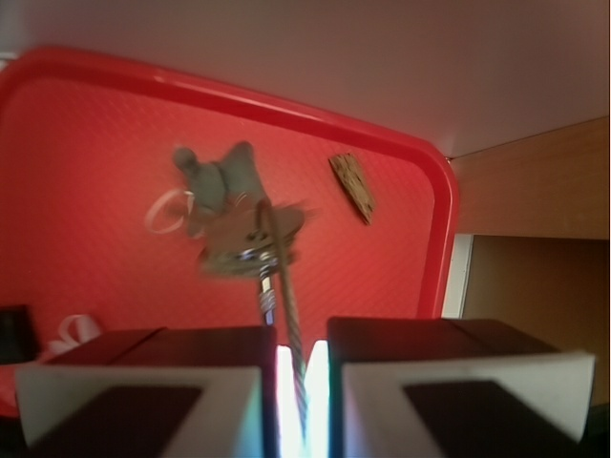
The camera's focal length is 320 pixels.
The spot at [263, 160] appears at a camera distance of 27 centimetres.
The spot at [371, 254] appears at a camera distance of 29 centimetres.
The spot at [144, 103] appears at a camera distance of 24 centimetres.
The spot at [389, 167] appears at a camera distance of 29 centimetres.
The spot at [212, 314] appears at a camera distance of 26 centimetres.
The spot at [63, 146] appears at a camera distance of 23 centimetres.
